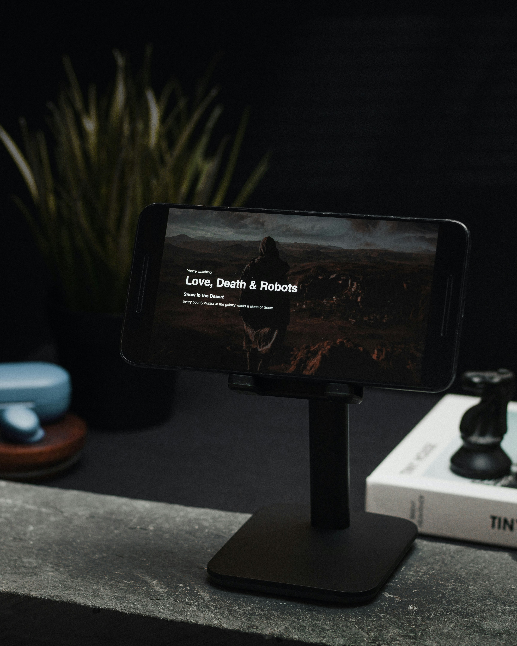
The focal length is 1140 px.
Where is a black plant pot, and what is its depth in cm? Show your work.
Position in the image: (107, 372)
Edge pixels: (49, 302), (154, 425)
Size in pixels = √((154 − 49)² + (425 − 302)²) = 162 px
Physical size ≈ 11.2 cm
Depth = focal length × physical size / size in pixels = 1140 × 11.2 / 162 = 78.8 cm
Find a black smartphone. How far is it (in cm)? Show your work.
Position in the image: (297, 294)
Edge pixels: (131, 287), (462, 305)
Size in pixels = √((462 − 131)² + (305 − 287)²) = 331 px
Physical size ≈ 14.6 cm
Depth = focal length × physical size / size in pixels = 1140 × 14.6 / 331 = 50.3 cm
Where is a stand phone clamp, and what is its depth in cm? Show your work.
Position in the image: (319, 528)
Edge pixels: (313, 382), (315, 597)
Size in pixels = √((315 − 313)² + (597 − 382)²) = 215 px
Physical size ≈ 9.9 cm
Depth = focal length × physical size / size in pixels = 1140 × 9.9 / 215 = 52.5 cm
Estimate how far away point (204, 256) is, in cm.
51.2
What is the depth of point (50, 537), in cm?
57.7
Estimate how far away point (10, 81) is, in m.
0.936
